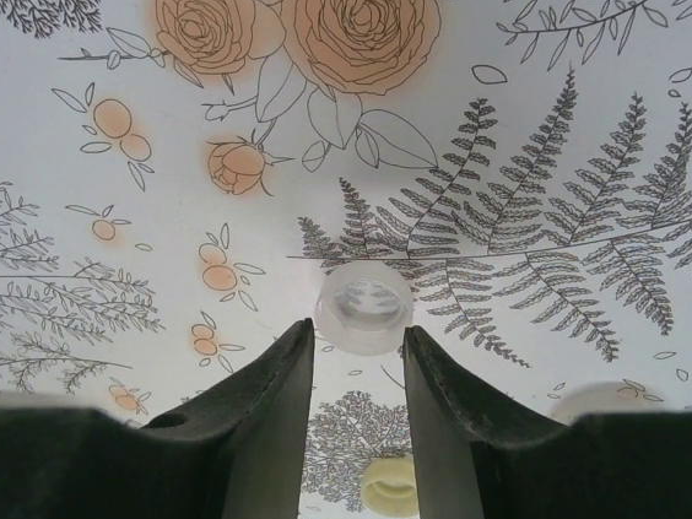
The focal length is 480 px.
Q: Checking: how far is the spot at pixel <270, 47> from my camera right now? (Unit: meters) Round it. Format: JSON
A: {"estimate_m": 0.13}
Q: If you measured straight from the spot at pixel <335, 477> to the spot at pixel <270, 47> with a ruler, what would you get? (Unit: meters) Round it. Format: JSON
A: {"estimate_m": 0.19}
Q: Between the spot at pixel <151, 39> and the spot at pixel <652, 315>, what's the distance? (Unit: meters) Round it. Format: JSON
A: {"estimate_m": 0.17}
Q: Find the depth of the spot at pixel <652, 315>. (Unit: meters) Round it. Format: JSON
A: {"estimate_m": 0.15}
